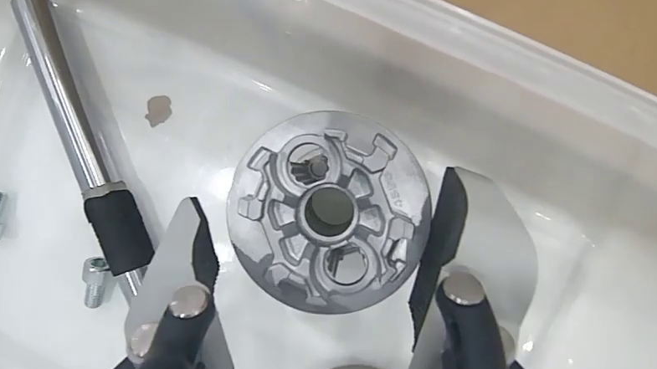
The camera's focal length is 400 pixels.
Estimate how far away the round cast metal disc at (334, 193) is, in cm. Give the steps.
Actual size ≈ 5.4 cm
Edges: (295, 308), (361, 117)
Size in the image = √((361 - 295)² + (308 - 117)²) = 202 px
Distance from the camera = focal length × actual size / size in the image = 400 × 5.4 / 202 = 10.7 cm
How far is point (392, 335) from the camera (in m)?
0.175
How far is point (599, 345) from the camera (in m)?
0.168
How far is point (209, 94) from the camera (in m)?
0.179
